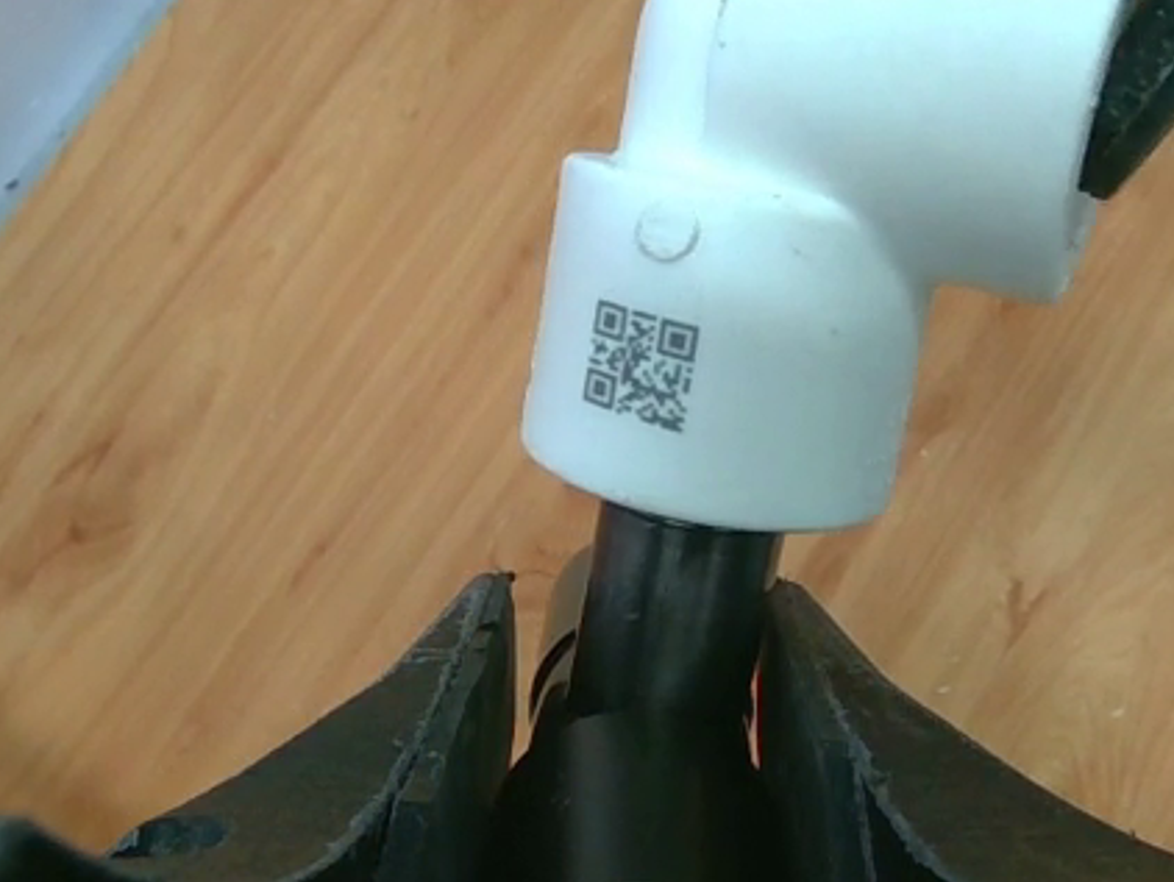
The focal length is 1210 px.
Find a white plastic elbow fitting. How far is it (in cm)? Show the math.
Location: (877, 29)
Edge pixels: (622, 140), (1079, 248)
Span in pixels = sqrt((1079 - 622)**2 + (248 - 140)**2) = 470 px
Physical span ~ 4.0 cm
Depth = focal length * physical span / span in pixels = 1210 * 4.0 / 470 = 10.3 cm
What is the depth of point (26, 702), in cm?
49.2
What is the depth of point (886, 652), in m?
0.404
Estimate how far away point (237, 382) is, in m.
0.515
